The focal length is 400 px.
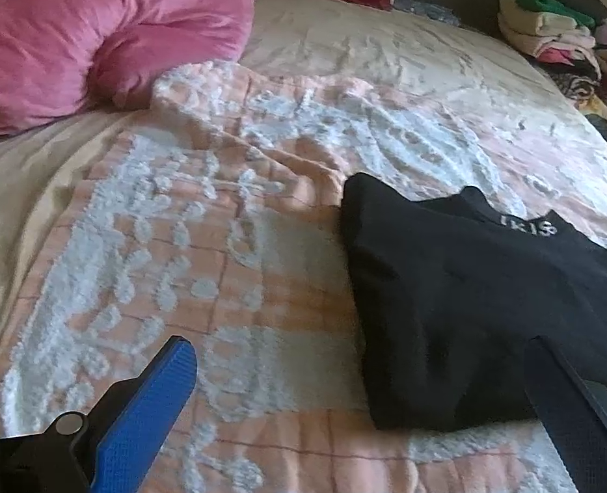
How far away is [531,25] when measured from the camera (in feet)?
4.432

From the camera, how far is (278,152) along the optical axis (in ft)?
1.380

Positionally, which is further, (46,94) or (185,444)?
(46,94)

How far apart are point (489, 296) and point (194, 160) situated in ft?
1.001

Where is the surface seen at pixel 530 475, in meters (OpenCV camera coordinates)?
(0.143, 0.154, 0.201)

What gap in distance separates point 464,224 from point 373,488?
255 mm

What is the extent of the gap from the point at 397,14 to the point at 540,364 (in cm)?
166.5

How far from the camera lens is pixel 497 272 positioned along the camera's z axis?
0.311m

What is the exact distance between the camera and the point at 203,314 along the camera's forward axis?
26.9cm

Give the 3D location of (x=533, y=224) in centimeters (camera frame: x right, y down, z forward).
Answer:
(25.9, -2.4, 40.1)

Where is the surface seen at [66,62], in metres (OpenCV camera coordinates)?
(-0.301, -0.219, 0.393)

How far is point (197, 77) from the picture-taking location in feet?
1.599

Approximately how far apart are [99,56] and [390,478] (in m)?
0.565

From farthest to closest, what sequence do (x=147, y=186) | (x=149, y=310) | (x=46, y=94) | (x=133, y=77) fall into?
1. (x=133, y=77)
2. (x=46, y=94)
3. (x=147, y=186)
4. (x=149, y=310)

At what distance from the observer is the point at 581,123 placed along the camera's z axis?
0.849 m

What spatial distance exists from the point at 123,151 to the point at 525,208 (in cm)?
48.3

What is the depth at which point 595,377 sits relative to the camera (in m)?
0.232

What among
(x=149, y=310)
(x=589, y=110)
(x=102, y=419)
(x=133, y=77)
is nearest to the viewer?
(x=102, y=419)

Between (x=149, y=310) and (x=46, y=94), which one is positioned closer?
(x=149, y=310)

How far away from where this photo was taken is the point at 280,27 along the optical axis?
3.005ft

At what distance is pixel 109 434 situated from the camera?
0.068m

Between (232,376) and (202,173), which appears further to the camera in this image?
(202,173)

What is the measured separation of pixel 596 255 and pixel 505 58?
117.4cm
